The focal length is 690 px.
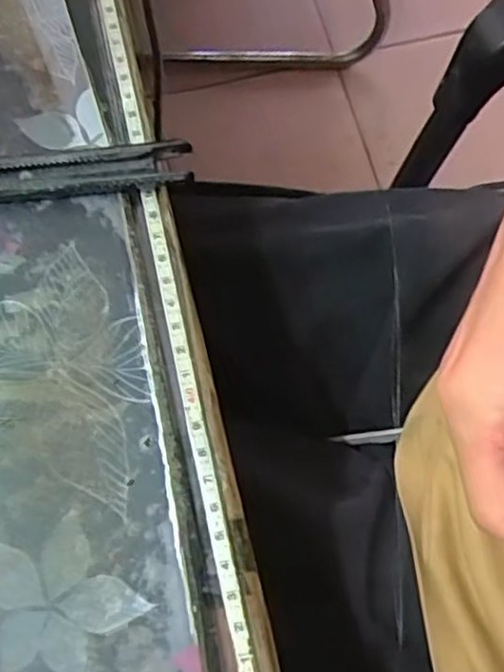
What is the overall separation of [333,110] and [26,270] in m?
0.889

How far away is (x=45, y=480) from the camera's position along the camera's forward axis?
24.4 cm

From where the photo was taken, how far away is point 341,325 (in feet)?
1.206

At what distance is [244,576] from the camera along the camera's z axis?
0.772 ft

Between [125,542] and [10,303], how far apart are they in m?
0.102

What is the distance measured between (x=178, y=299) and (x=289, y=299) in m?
0.112

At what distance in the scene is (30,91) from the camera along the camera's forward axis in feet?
0.970

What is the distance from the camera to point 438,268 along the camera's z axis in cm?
36.4

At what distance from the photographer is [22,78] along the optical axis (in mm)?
298

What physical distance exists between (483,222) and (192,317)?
0.660 feet

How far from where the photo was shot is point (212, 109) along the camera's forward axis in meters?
1.053

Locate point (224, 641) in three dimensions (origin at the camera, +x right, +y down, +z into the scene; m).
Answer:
(-0.009, 0.102, 0.227)

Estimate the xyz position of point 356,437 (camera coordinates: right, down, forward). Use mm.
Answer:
(59, 58, 393)

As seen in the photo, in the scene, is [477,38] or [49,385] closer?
[49,385]

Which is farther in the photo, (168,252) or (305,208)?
(305,208)

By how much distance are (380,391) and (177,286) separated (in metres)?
0.148

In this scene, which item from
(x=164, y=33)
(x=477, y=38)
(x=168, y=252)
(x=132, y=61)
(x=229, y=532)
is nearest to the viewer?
(x=229, y=532)

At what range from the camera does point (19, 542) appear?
0.775 feet

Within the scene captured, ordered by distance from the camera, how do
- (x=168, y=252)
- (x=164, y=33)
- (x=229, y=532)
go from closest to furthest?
(x=229, y=532) < (x=168, y=252) < (x=164, y=33)

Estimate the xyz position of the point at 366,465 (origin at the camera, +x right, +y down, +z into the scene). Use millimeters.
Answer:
(62, 70, 374)

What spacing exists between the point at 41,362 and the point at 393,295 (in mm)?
189

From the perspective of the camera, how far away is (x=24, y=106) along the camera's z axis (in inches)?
11.55

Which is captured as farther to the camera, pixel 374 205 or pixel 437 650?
pixel 374 205
